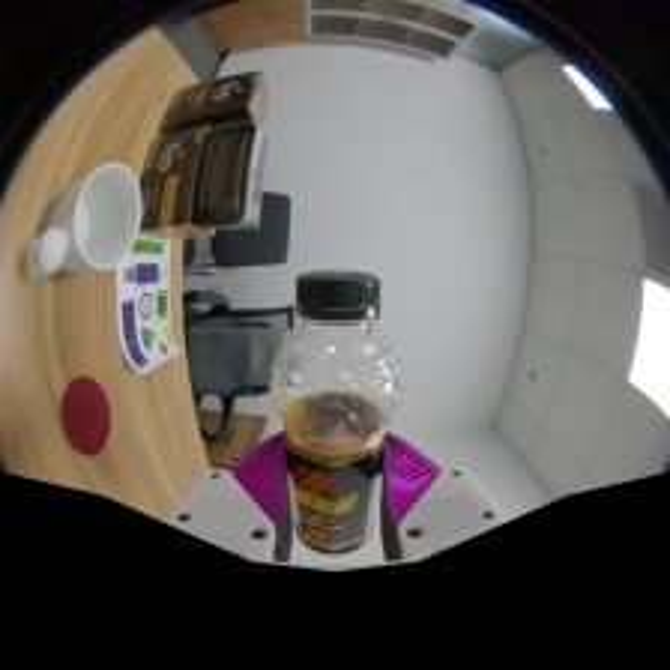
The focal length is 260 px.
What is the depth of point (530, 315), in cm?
163.1
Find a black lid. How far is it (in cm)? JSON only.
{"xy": [327, 294], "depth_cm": 9.4}
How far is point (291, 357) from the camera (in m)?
0.102
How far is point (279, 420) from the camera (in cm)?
173.4
